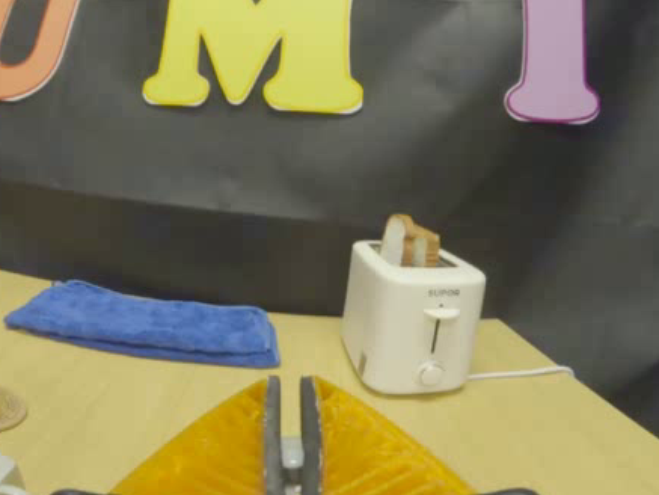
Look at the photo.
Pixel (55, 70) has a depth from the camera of 28.5 inches.
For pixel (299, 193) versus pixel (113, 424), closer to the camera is pixel (113, 424).
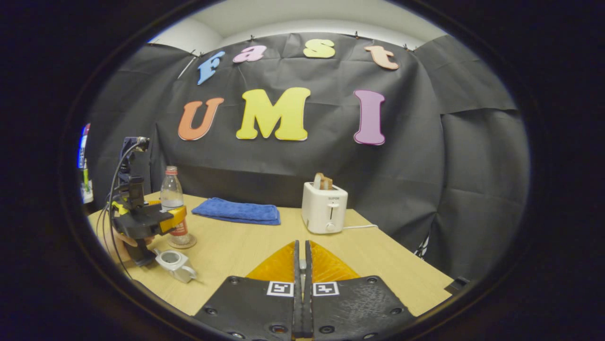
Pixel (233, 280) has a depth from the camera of 2.6 inches.
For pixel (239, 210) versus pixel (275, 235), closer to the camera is pixel (275, 235).
